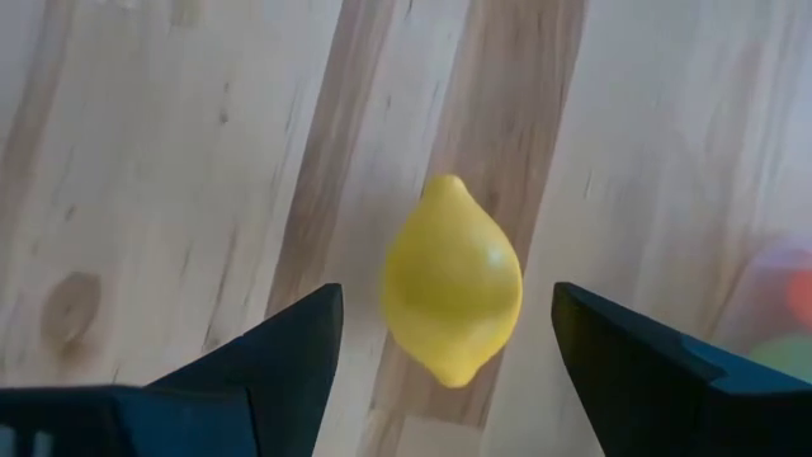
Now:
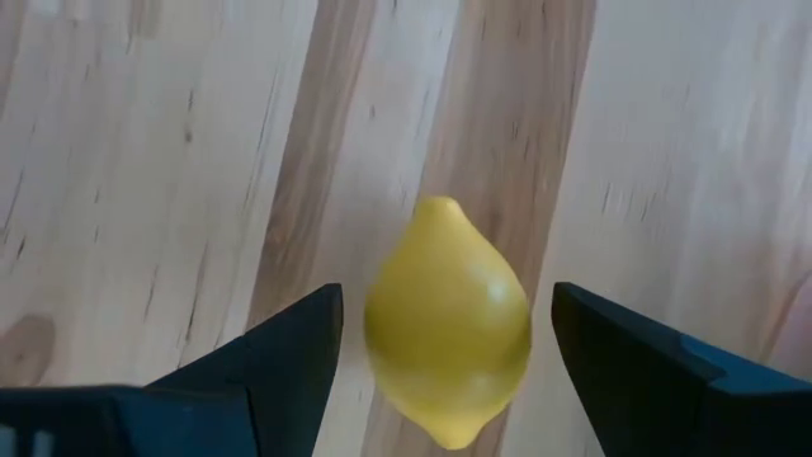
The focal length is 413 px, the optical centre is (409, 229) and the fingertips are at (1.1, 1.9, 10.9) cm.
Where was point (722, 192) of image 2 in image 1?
[684, 187]
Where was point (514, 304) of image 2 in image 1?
[509, 267]
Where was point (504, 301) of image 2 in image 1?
[501, 264]
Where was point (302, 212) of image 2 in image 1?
[324, 189]
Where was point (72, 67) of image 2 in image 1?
[121, 51]
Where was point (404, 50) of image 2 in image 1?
[417, 48]
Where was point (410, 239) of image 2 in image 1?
[421, 211]
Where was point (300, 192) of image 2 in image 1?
[322, 171]
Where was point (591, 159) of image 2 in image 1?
[576, 153]
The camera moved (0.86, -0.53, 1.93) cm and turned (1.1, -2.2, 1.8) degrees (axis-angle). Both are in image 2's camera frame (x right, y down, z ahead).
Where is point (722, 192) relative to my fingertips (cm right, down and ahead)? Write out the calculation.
In image 1: (684, 187)
Lens distortion: small
With the camera's turn undone = (684, 187) rotated by (-1.1, 2.2, -1.8) degrees = (706, 185)
Shift in x = 706 - 722 = -16 px
Pixels from centre = 706 - 409 = 297 px
Depth = (focal length * move right - pixels from centre * move ahead) / shift = (413 * 0.86 - 297 * 1.93) / (-16) = (355.18 - 573.21) / (-16) = -218.03 / (-16) = 13.6 cm
Right of the camera = (x - centre x) * depth / focal length = (722 - 409) * 13.6 / 413 = 10.3 cm
Down from the camera = (y - centre y) * depth / focal length = (192 - 229) * 13.6 / 413 = -1.2 cm
From the fingertips = (right, down, depth) - fingertips = (10.3, -1.2, 13.6) - (1.1, 1.9, 10.9) = (9.2, -3.1, 2.7) cm
Between the fingers? no
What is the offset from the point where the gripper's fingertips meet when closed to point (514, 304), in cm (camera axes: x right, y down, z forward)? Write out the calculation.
In image 1: (509, 267)
Lens distortion: small
With the camera's turn undone = (509, 267) rotated by (-1.1, 2.2, -1.8) degrees = (527, 272)
Shift in y = 272 - 304 = -32 px
Pixels from centre = 272 - 229 = 43 px
Depth = (focal length * move down - pixels from centre * move ahead) / shift = (413 * (-0.53) - 43 * 1.93) / (-32) = (-218.89 - 82.99) / (-32) = -301.88 / (-32) = 9.4 cm
Right of the camera = (x - centre x) * depth / focal length = (514 - 409) * 9.4 / 413 = 2.4 cm
Down from the camera = (y - centre y) * depth / focal length = (304 - 229) * 9.4 / 413 = 1.7 cm
From the fingertips = (right, down, depth) - fingertips = (2.4, 1.7, 9.4) - (1.1, 1.9, 10.9) = (1.3, -0.2, -1.5) cm
Between the fingers? yes
